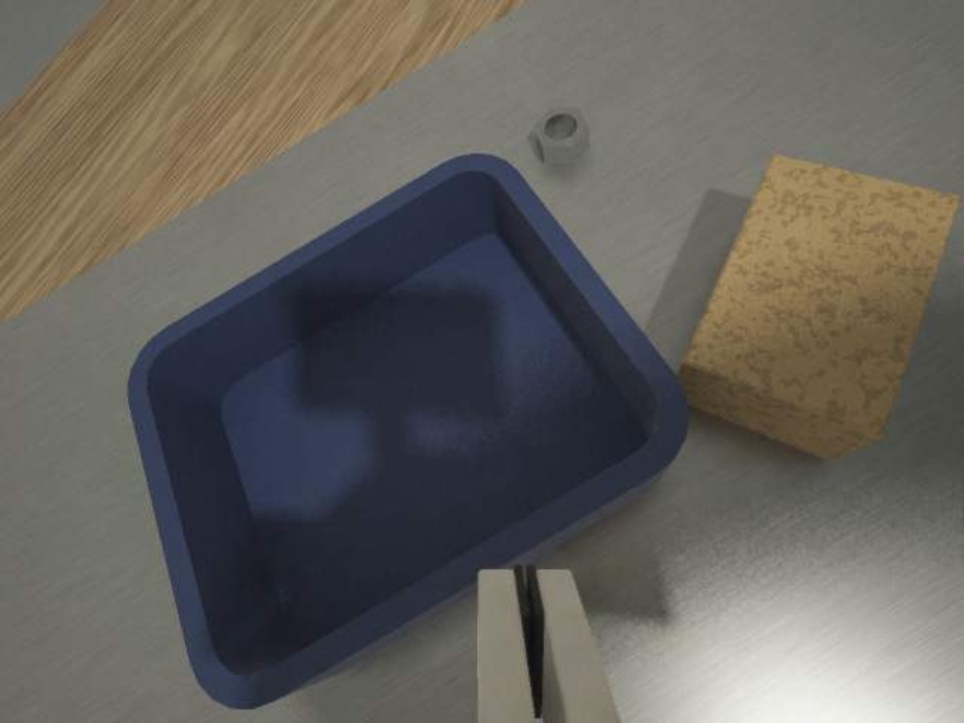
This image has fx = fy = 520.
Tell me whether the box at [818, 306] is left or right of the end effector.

Right

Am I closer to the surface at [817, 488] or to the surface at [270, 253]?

The surface at [817, 488]

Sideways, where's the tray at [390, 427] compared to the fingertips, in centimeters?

Left by 3.8 cm

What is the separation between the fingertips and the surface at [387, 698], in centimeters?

8.5 cm

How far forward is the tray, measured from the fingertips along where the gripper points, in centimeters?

8.7 cm

